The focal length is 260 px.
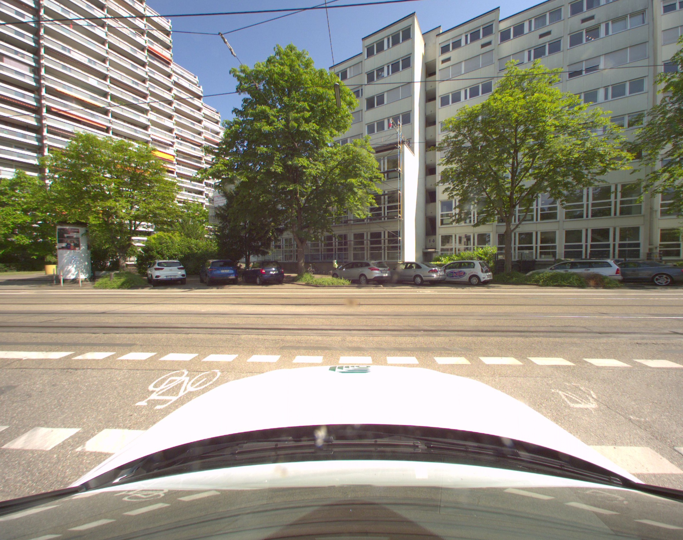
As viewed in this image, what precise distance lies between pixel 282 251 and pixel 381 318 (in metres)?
26.1

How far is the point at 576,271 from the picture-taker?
15.1 meters

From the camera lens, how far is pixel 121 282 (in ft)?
50.0

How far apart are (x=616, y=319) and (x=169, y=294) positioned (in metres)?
16.0

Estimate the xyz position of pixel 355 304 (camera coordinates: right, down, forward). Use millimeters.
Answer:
(308, 1183, 8405)

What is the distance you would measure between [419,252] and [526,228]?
10.6 meters

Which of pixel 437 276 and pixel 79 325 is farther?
pixel 437 276

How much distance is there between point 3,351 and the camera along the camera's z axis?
14.6ft

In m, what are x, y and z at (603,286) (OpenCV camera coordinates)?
(13.16, 0.89, 13.10)

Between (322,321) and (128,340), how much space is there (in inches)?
151

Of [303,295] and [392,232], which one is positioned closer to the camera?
[303,295]

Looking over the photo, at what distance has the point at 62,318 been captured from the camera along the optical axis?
6863 millimetres

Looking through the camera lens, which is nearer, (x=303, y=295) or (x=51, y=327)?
(x=51, y=327)

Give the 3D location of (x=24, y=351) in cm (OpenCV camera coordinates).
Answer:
(-556, 141, 442)

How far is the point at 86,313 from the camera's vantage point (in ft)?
24.7

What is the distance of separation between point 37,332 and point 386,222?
21.9m

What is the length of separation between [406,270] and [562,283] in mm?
8160

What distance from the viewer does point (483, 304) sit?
27.4 ft

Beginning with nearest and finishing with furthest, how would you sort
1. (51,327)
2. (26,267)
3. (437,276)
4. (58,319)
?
1. (51,327)
2. (58,319)
3. (437,276)
4. (26,267)

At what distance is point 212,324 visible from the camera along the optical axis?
19.8 ft

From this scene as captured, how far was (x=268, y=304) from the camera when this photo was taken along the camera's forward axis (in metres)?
8.72

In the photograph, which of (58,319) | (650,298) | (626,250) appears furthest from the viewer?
(626,250)

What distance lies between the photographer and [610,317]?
6451 millimetres
